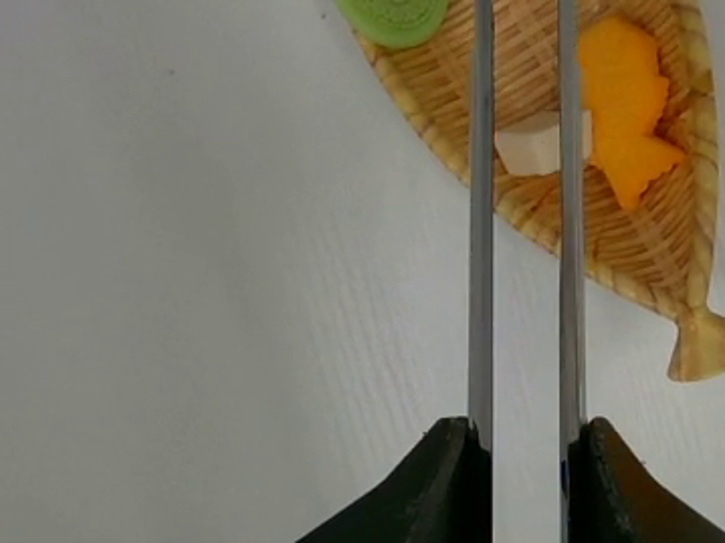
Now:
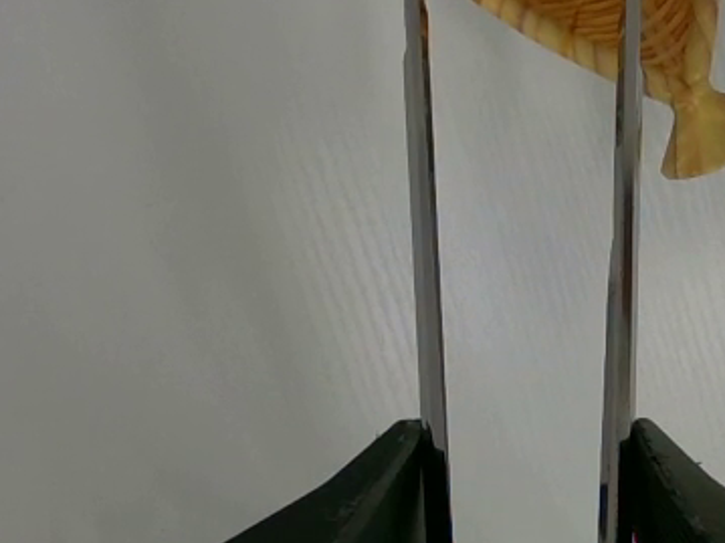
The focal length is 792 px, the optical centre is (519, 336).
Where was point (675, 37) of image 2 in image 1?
[678, 265]
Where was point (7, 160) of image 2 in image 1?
[86, 323]
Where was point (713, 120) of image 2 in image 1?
[711, 337]
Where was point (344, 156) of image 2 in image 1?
[389, 332]
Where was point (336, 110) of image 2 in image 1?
[384, 293]
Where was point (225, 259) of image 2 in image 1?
[277, 414]
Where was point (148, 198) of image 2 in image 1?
[212, 360]
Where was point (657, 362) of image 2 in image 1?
hidden
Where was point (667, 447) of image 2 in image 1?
on the gripper
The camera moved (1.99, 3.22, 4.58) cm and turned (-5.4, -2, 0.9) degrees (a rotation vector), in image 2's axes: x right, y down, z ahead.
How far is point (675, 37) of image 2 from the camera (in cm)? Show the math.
In image 1: (678, 265)
Lens distortion: small
Without the rotation = (678, 265) rotated by (5.4, 2, -0.9) degrees = (708, 185)
Parallax in y = 185 - 37 = 148 px
Pixels from centre = 185 - 336 = -151 px
Depth = (focal length * move down - pixels from centre * move ahead) / parallax = (792 * 3.22 - (-151) * 4.58) / 148 = (2550.24 - (-691.58)) / 148 = 3241.82 / 148 = 21.9 cm
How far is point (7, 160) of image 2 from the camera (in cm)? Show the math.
In image 1: (86, 323)
Lens distortion: too large to triangulate
Estimated depth ~ 29.6 cm
